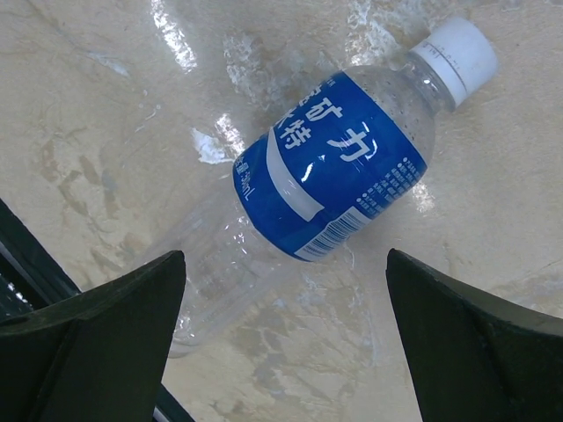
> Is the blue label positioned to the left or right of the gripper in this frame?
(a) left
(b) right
b
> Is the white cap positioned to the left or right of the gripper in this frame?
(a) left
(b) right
b
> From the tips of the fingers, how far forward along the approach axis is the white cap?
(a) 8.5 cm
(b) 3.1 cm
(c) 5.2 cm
c
